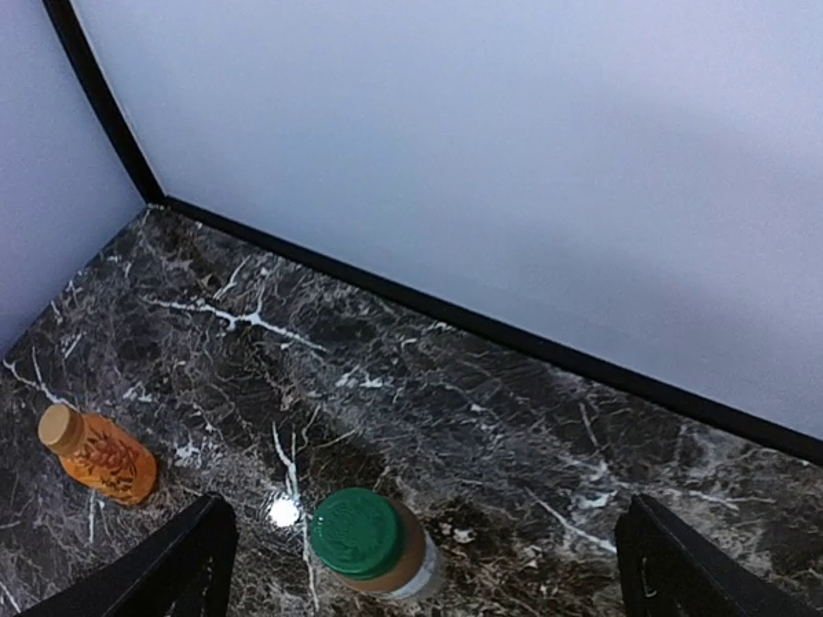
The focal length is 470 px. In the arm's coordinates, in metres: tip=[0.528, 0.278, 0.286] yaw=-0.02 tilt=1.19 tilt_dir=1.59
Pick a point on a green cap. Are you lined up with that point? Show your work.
Green cap: at (359, 540)
Spot straight below the gripper: (466, 606)
Error right in the picture ≈ -0.038 m
Error up in the picture ≈ 0.017 m
Picture right, in the arm's axes = (cos(yaw), sin(yaw)) = (cos(-0.02), sin(-0.02)) = (1.000, -0.020)
Picture up, in the arm's axes = (-sin(yaw), cos(yaw)) = (0.020, 1.000)
Move = error right × picture right + error up × picture up = -0.038 × (1.000, -0.020) + 0.017 × (0.020, 1.000) = (-0.038, 0.018) m
Goal = tip + move = (0.528, 0.278) + (-0.038, 0.018) = (0.490, 0.296) m
Distance to move = √((-0.038)² + 0.018²) = 0.042 m
Lined up (within 0.02 m)? 0.042 ≥ 0.02, so no
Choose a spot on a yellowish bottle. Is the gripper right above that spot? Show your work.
Yellowish bottle: at (102, 457)
Spot straight below the gripper: (466, 606)
Error right in the picture ≈ -0.286 m
Error up in the picture ≈ 0.079 m
Picture right, in the arm's axes = (cos(yaw), sin(yaw)) = (cos(-0.02), sin(-0.02)) = (1.000, -0.020)
Picture up, in the arm's axes = (-sin(yaw), cos(yaw)) = (0.020, 1.000)
Move = error right × picture right + error up × picture up = -0.286 × (1.000, -0.020) + 0.079 × (0.020, 1.000) = (-0.284, 0.085) m
Goal = tip + move = (0.528, 0.278) + (-0.284, 0.085) = (0.244, 0.363) m
Distance to move = √((-0.284)² + 0.085²) = 0.296 m
Lined up (within 0.02 m)? 0.296 ≥ 0.02, so no
